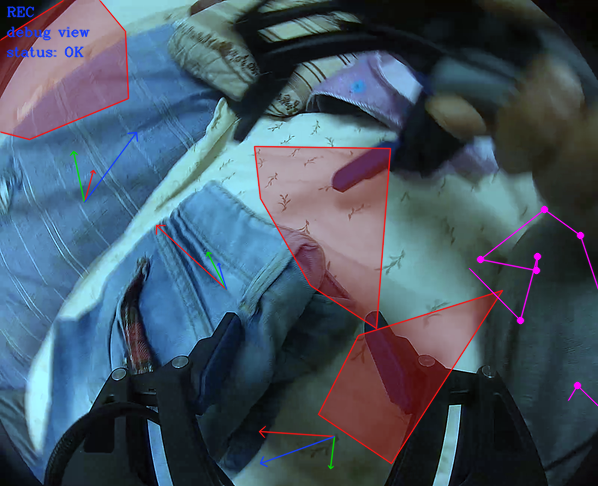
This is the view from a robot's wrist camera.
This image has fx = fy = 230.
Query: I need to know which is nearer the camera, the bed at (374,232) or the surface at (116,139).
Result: The bed at (374,232).
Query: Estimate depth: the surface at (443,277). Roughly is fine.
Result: 106 mm.
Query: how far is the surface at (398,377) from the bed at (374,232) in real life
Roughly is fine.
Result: 86 mm.
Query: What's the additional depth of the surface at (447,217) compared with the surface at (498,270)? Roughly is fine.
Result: 27 mm.
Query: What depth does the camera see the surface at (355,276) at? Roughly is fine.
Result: 124 mm.
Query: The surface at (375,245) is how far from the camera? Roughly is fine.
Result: 130 mm.
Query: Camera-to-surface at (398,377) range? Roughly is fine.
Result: 72 mm.
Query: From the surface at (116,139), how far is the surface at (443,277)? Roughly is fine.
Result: 436 mm.
